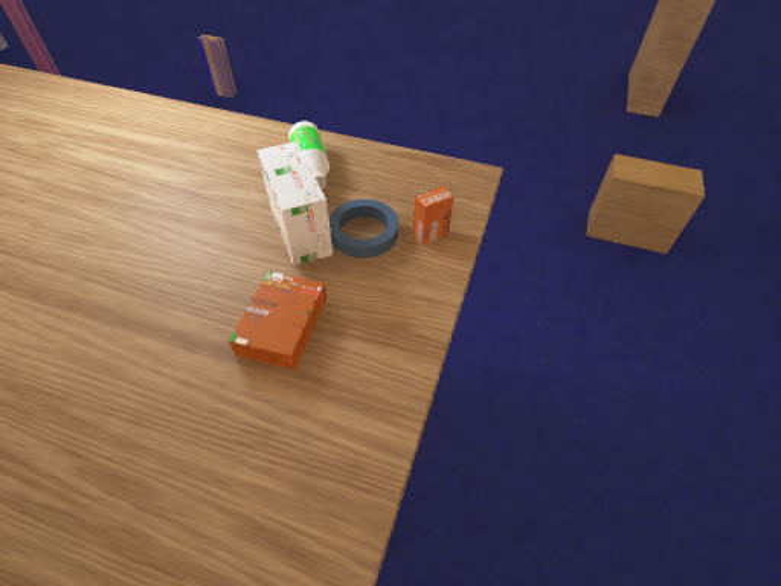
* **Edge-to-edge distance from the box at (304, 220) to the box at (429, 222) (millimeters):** 132
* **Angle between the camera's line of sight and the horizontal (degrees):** 51
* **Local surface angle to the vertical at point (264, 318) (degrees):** 90
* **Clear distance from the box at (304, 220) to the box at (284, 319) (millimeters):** 44
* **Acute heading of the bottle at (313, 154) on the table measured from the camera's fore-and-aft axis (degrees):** 16
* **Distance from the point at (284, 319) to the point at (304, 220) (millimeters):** 142
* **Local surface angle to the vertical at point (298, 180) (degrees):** 90
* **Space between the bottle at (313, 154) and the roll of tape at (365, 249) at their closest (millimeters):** 58
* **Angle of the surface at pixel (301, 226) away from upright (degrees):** 0
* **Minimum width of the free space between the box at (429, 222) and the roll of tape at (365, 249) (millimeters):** 23
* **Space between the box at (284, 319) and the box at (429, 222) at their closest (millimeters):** 176
